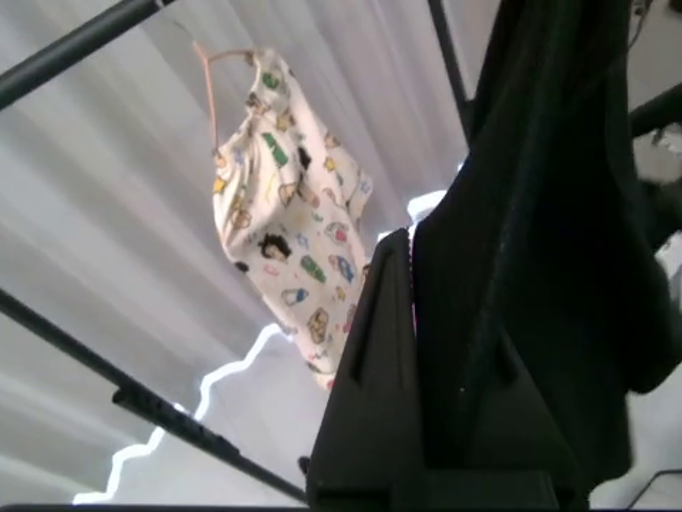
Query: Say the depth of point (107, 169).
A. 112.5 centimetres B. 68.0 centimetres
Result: A. 112.5 centimetres
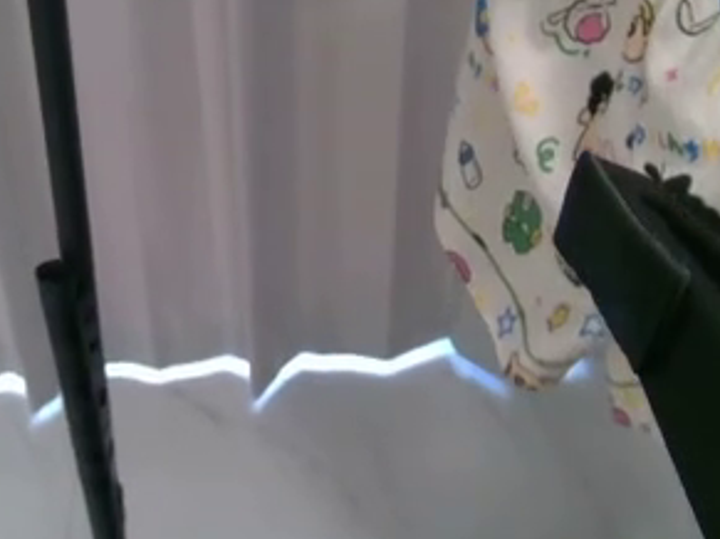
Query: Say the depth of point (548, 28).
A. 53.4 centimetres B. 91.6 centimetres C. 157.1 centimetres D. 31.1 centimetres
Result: A. 53.4 centimetres
